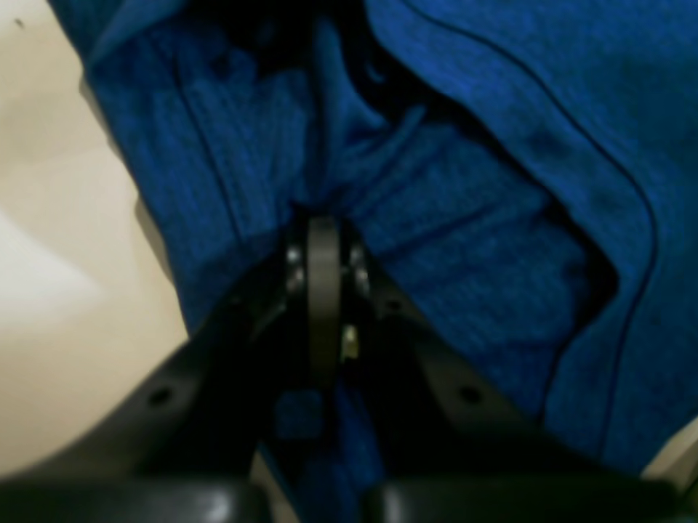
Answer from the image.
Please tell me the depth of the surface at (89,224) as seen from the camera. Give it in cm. 11.2 centimeters
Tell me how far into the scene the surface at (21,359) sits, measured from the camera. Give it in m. 0.109 meters
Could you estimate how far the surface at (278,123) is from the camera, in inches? 4.5 inches
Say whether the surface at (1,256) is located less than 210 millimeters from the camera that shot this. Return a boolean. True
